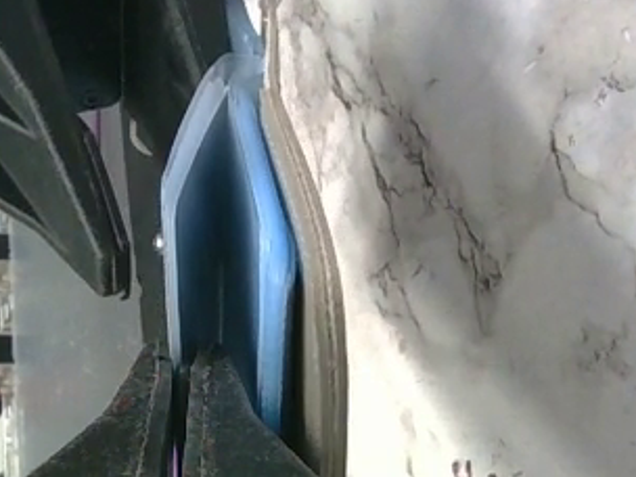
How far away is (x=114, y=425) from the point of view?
3.94 inches

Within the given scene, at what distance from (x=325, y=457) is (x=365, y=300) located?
0.519 feet

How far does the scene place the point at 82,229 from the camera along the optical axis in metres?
0.163

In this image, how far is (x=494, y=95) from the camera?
0.232m

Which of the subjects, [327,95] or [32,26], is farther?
[327,95]

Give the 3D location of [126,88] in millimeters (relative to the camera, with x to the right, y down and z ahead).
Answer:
(-52, -41, 219)

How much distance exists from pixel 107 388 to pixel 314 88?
0.955 feet

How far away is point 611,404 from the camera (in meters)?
0.193

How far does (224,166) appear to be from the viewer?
14.9 centimetres

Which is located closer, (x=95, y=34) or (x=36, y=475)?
(x=36, y=475)

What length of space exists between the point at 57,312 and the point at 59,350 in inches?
1.31

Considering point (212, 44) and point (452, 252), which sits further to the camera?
point (452, 252)

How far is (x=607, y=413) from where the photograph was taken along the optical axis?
0.636 ft

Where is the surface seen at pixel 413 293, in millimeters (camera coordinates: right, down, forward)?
(29, 17, 258)

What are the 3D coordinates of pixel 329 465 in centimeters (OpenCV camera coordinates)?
(0.2, 3.4, 12.3)

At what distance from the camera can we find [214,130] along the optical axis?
149 millimetres

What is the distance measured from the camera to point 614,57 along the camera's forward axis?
19.9 centimetres

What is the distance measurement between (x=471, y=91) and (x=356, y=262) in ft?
0.243

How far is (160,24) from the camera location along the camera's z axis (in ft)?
0.623

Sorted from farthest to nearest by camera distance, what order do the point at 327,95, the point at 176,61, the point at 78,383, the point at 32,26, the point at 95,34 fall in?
the point at 78,383 → the point at 327,95 → the point at 95,34 → the point at 176,61 → the point at 32,26

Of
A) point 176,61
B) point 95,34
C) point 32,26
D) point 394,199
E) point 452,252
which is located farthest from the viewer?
point 394,199

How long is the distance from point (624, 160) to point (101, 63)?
0.135 meters

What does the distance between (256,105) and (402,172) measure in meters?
0.122
